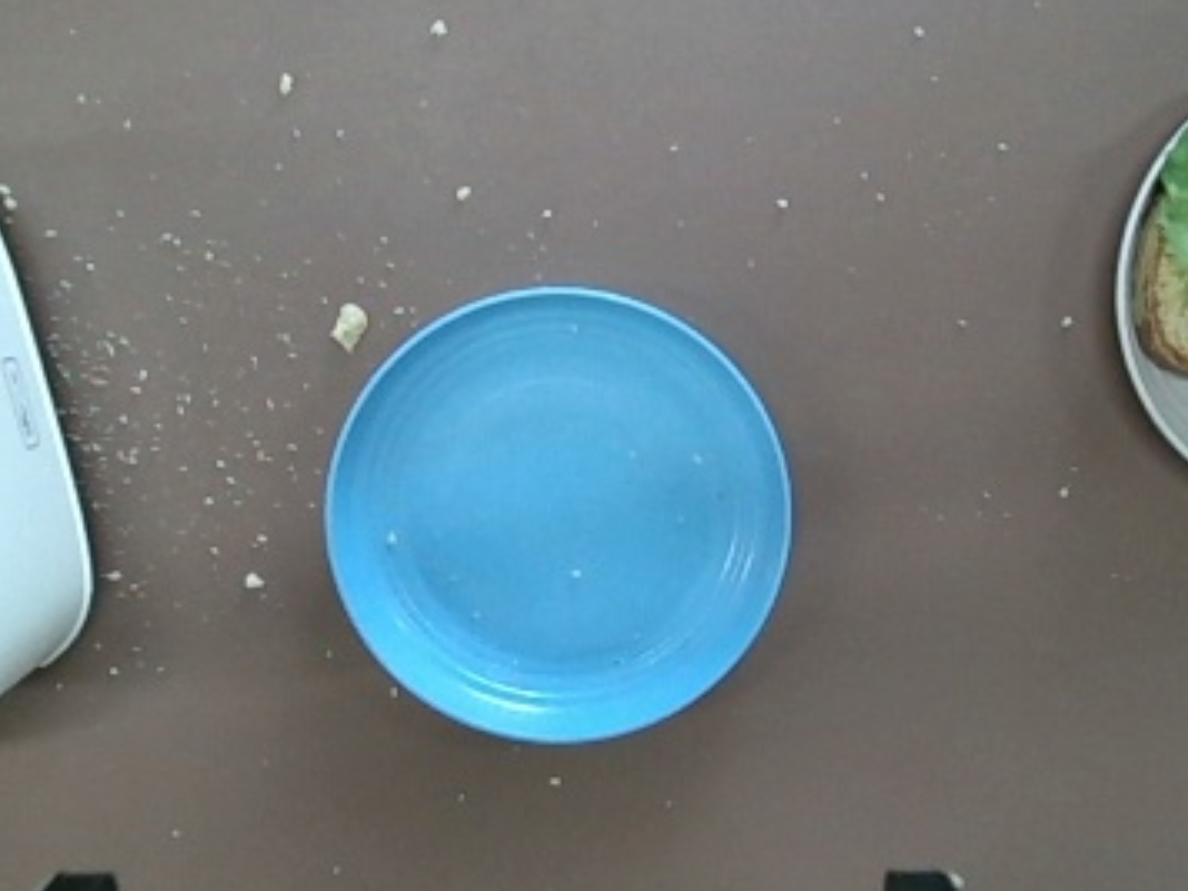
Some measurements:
i wonder if the blue plate is wider than 30 cm
Return a boolean.

False

